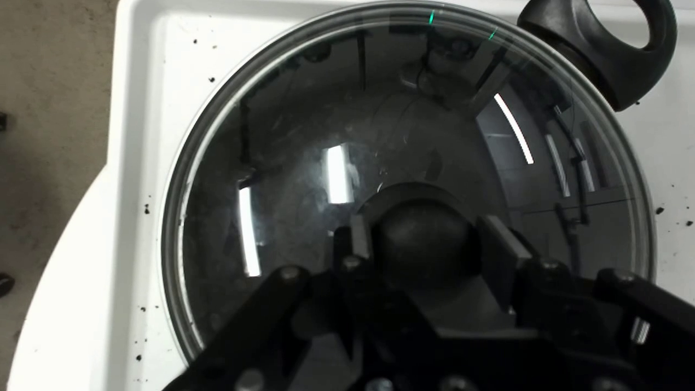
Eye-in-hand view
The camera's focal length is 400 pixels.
- I'm trying to tell which is farther from the camera, the surface at [573, 179] or the surface at [54, 172]. Answer in a sentence.
- Checking the surface at [573, 179] against the surface at [54, 172], the farther from the camera turns out to be the surface at [54, 172].
- I'm trying to tell which is farther from the camera, the surface at [542, 28] or the surface at [30, 93]. Answer in a sentence.
- Checking the surface at [542, 28] against the surface at [30, 93], the farther from the camera turns out to be the surface at [30, 93].
- I'm trying to tell which is farther from the camera, the surface at [529, 100] or the surface at [667, 164]. Answer in a sentence.
- Checking the surface at [529, 100] against the surface at [667, 164], the farther from the camera turns out to be the surface at [667, 164].
- Tell me how far into the scene the surface at [77, 309] sits, measured from the camera. Give it in millimeters. Answer in a sentence.
- The surface at [77, 309] is at a depth of 330 millimeters.
- What is the distance between the surface at [667, 164] and the surface at [573, 179], measured point to point? Give it in millimeters. Answer in a sentence.
- The Euclidean distance from the surface at [667, 164] to the surface at [573, 179] measures 174 millimeters.
